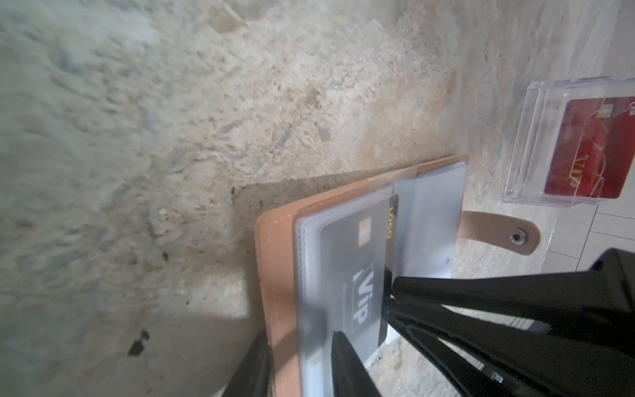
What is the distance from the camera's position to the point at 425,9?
0.372 feet

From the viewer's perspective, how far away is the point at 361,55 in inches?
3.70

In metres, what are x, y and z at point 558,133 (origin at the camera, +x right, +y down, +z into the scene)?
(0.229, -0.058, 0.243)

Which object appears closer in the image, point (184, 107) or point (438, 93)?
point (184, 107)

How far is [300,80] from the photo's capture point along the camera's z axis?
0.079m

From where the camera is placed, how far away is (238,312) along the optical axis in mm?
79

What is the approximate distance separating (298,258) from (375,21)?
90 millimetres

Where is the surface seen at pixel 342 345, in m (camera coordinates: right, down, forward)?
(0.009, 0.048, 0.082)

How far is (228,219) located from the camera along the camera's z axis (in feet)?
0.234

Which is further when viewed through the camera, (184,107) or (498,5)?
(498,5)

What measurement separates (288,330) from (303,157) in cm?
5.8

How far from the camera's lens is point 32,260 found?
0.149 feet

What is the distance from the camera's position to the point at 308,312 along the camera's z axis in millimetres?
87

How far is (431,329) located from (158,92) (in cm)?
13.8

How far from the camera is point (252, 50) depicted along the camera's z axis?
6.7cm

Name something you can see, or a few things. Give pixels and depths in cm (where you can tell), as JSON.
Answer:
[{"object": "clear plastic box", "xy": [531, 129]}, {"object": "red credit card", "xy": [590, 151]}, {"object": "black VIP credit card", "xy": [355, 276], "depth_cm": 10.4}]
